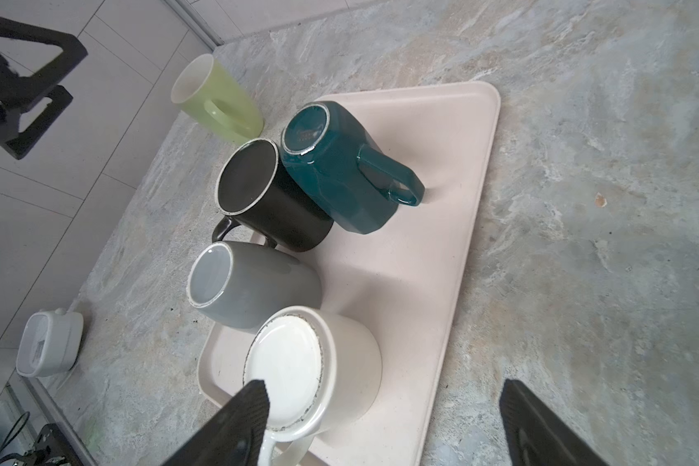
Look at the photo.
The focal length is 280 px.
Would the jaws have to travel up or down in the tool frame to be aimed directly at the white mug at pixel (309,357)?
Down
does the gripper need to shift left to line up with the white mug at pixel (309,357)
Yep
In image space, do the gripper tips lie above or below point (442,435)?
Above
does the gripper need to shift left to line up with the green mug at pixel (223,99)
Yep
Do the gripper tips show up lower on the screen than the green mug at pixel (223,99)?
Yep
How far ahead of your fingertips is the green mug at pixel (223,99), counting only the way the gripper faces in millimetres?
365 millimeters
